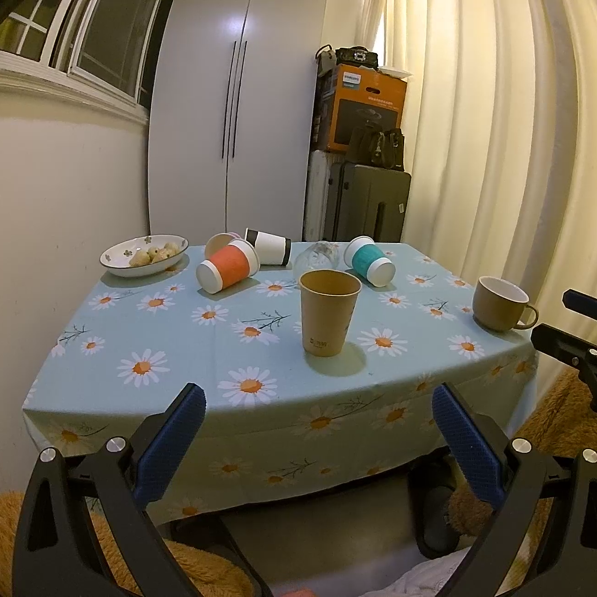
The brown paper cup at (x=323, y=316) length?
4.1 inches.
Checking: how far is the teal-sleeved cup at (x=363, y=256) from my camera right now?
20.4 inches.
Jaw opening for the brown paper cup at (x=323, y=316)?
2.2 inches.
Can you estimate how far the flower-print bowl at (x=118, y=256) is from the orange-sleeved cup at (x=236, y=262)?
12.9 inches.
